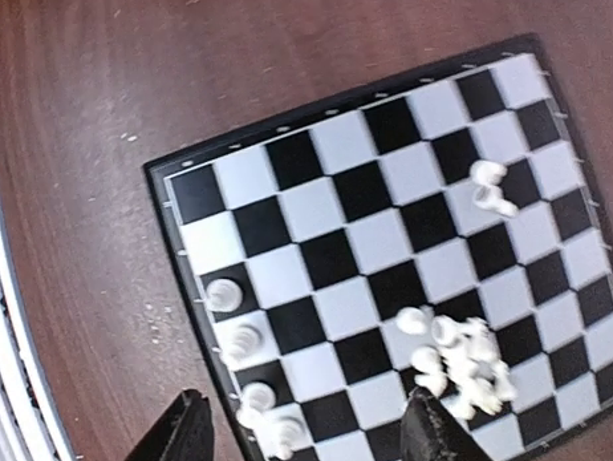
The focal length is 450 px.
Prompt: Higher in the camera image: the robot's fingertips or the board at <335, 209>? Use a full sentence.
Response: The board at <335, 209> is higher in the camera image.

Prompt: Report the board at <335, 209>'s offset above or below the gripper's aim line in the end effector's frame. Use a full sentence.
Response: The gripper's vertical error to the board at <335, 209>, expressed in its own frame, is 42 mm down.

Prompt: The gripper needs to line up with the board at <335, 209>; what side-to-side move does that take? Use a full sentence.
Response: Taken left-right from the claw, the board is located 19 mm to the right.

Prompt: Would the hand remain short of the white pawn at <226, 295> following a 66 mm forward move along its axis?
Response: yes

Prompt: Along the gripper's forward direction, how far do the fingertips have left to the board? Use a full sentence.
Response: In the gripper's forward direction, the gap from the tips to the board measures 173 mm.

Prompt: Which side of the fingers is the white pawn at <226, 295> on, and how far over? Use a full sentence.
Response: The sideways correction needed to align the end effector with the white pawn at <226, 295> is 45 mm to the left.

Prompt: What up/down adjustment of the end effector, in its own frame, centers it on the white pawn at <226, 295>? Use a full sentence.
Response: For the arm to point straight at the white pawn at <226, 295>, its up/down shift in gripper coordinates is 85 mm down.

